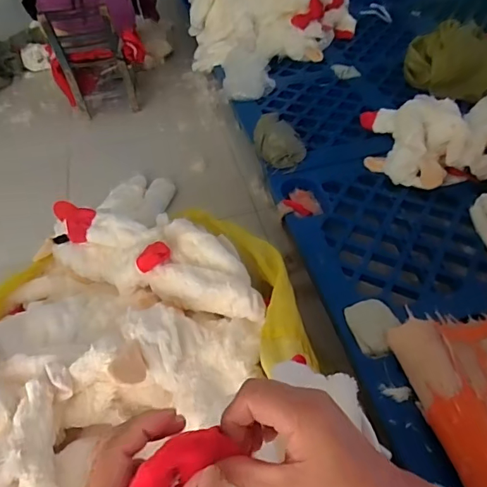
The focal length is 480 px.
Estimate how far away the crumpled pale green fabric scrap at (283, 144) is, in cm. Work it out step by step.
Edge pixels: (257, 122), (298, 163)
True size ≈ 18.2 cm
Size in the image = sqrt((298 - 257)^2 + (163 - 122)^2) = 58 px
Depth = focal length * true size / size in the image = 480 * 18.2 / 58 = 150.6 cm
